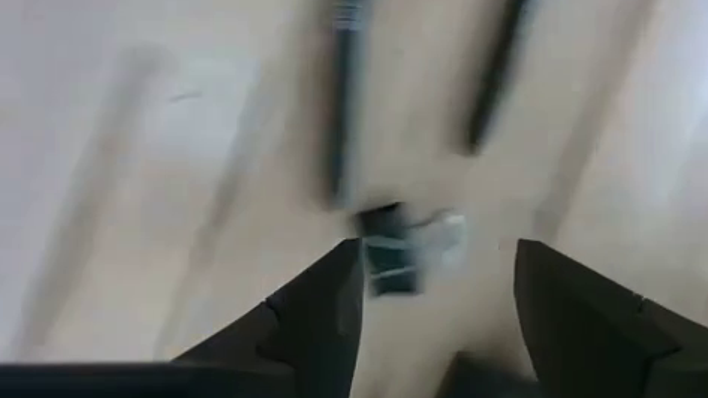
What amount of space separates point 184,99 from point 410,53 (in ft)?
0.269

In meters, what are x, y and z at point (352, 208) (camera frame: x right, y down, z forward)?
(0.000, 0.004, 0.186)

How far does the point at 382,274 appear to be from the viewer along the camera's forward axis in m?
0.185

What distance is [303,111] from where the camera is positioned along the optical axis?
0.178 m

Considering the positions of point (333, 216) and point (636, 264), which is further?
point (636, 264)

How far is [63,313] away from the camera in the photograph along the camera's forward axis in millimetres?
178

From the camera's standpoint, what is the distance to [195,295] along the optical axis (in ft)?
0.599

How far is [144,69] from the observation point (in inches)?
6.68

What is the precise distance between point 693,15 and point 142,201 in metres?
0.233

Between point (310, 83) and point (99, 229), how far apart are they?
8.8cm

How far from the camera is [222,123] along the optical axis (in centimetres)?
17.5

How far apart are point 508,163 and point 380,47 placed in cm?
6.8

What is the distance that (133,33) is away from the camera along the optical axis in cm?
16.8

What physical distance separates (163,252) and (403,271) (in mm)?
86

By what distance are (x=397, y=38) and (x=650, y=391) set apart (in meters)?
0.148

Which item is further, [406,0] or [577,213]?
[577,213]

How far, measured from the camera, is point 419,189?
18.8 centimetres

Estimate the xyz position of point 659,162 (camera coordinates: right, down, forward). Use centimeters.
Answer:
(13.4, -1.6, 20.0)

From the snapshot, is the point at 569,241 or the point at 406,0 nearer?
the point at 406,0

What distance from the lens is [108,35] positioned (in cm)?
16.7

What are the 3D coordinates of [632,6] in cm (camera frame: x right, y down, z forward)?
(11.6, -8.0, 18.8)
